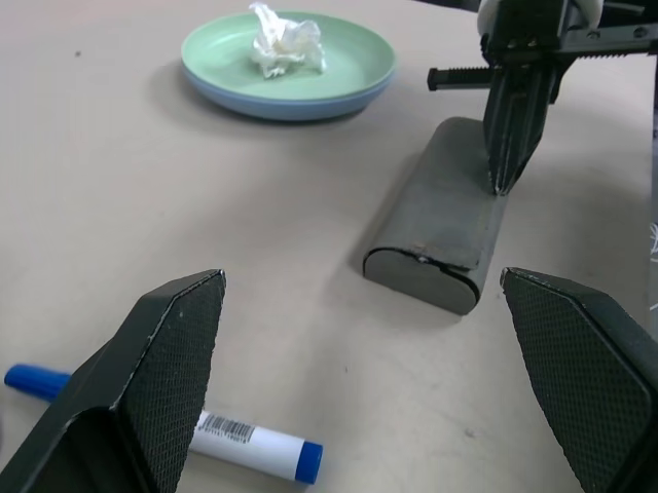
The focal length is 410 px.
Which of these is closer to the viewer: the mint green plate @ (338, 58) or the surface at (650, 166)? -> It's the surface at (650, 166).
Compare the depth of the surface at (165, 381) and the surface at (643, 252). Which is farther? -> The surface at (643, 252) is further.
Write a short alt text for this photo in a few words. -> Robot grippers over a tabletop with assorted objects
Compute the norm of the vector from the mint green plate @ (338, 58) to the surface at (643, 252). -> Somewhere around 28.7 centimetres.
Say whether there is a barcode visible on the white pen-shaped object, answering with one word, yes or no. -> Yes
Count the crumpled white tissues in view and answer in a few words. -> One crumpled tissue
